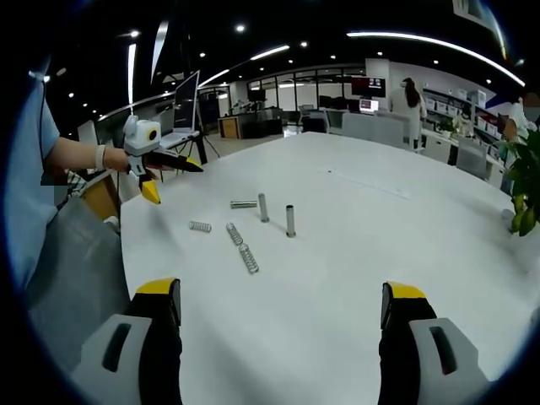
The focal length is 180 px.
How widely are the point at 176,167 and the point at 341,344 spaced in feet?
1.407

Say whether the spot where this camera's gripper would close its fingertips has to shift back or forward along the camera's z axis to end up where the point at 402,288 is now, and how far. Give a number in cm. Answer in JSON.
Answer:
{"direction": "back", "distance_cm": 4.7}

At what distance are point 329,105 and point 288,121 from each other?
4.655 feet

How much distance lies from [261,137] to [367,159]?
4401 mm

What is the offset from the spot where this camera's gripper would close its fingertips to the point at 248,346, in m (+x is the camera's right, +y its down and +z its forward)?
(-0.036, 0.093, 0.025)

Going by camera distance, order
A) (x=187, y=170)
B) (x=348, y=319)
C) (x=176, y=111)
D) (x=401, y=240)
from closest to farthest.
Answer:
(x=348, y=319) → (x=401, y=240) → (x=187, y=170) → (x=176, y=111)

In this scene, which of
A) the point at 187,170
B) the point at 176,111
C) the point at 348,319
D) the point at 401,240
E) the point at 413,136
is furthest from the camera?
the point at 413,136

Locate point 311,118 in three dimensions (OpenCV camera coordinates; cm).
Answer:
(91.0, -231.9, 430.1)

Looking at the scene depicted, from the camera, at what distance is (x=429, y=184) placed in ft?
1.415

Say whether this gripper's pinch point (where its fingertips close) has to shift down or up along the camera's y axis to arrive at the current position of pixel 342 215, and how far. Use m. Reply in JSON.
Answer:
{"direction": "up", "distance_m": 0.042}

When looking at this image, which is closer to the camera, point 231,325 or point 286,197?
point 231,325

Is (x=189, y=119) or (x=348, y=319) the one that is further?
(x=189, y=119)

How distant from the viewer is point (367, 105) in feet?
8.675

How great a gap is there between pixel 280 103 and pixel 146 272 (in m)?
6.392

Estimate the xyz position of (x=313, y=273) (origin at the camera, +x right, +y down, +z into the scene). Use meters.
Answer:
(0.050, 0.094, 0.233)

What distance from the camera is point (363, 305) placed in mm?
179

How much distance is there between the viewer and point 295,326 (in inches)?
6.68

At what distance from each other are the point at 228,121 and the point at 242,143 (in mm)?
1025

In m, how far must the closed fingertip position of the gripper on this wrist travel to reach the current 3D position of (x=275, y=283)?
0.109

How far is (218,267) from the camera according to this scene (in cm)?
25.2

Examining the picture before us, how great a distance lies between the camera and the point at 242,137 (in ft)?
15.267

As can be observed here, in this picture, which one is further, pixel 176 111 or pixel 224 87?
pixel 224 87

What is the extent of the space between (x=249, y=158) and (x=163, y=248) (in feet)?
1.702

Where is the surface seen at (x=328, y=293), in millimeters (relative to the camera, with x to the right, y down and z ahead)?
(66, 112, 204)

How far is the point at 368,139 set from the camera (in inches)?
40.97

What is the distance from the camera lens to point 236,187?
1.589 ft

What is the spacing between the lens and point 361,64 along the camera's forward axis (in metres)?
3.856
